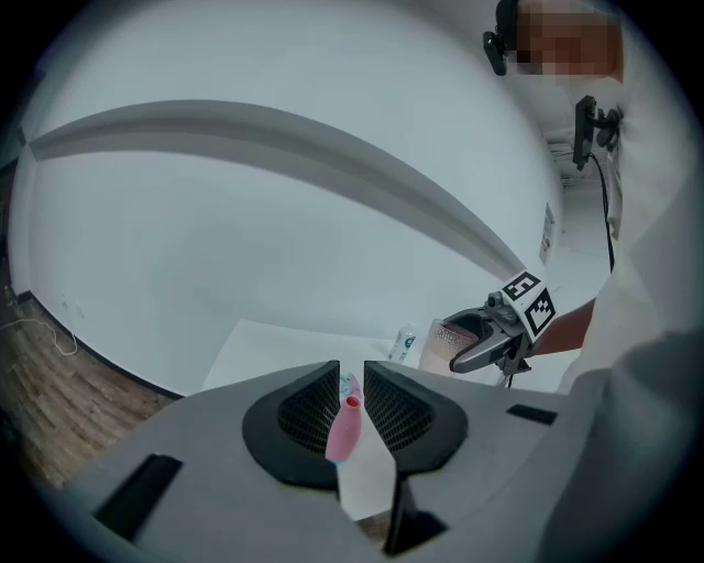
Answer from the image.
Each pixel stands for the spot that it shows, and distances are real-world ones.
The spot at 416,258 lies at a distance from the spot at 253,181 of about 78.9 cm.
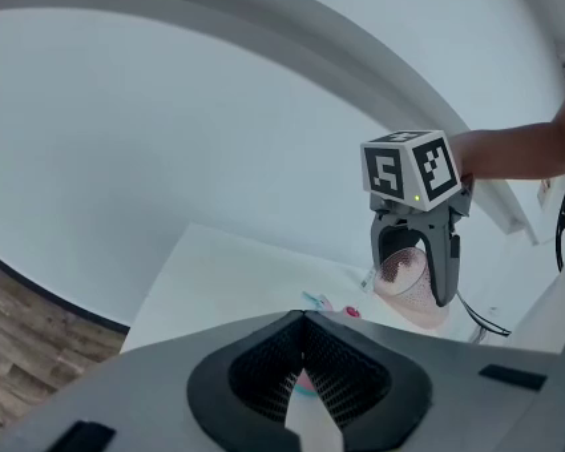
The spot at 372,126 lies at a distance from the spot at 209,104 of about 57.0 cm.
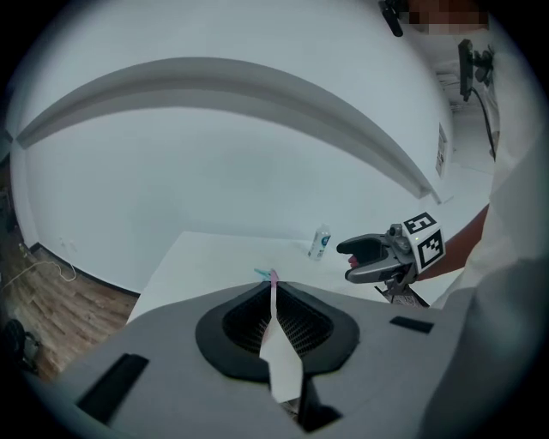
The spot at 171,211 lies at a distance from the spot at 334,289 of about 81.0 cm.
